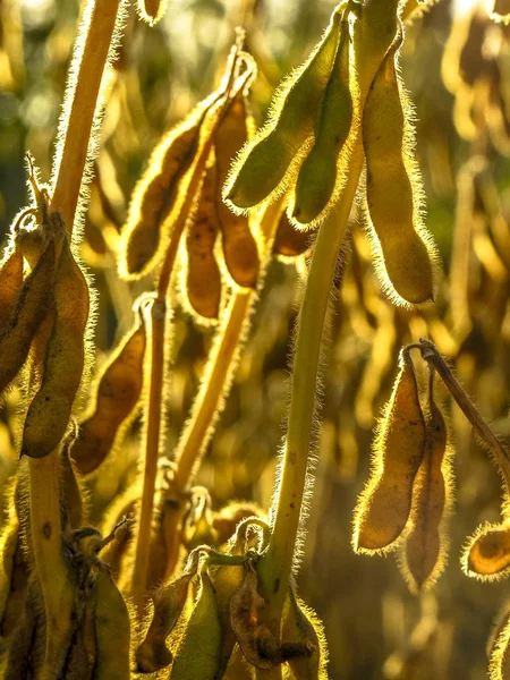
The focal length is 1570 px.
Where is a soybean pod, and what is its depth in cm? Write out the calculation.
Location: (394, 189)
Edges: (394, 40), (410, 303)
Span in pixels = sqrt((410 - 394)^2 + (303 - 40)^2) = 263 px
Real span: about 4.8 cm
Distance from the camera = focal length * real span / span in pixels = 1570 * 4.8 / 263 = 28.7 cm
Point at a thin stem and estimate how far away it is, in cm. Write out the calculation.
Location: (305, 400)
Edges: (274, 631), (356, 142)
Span in pixels = sqrt((356 - 274)^2 + (631 - 142)^2) = 496 px
Real span: about 9.2 cm
Distance from the camera = focal length * real span / span in pixels = 1570 * 9.2 / 496 = 29.1 cm
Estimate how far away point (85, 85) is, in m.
0.290
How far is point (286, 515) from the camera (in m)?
0.287
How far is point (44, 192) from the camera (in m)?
0.287
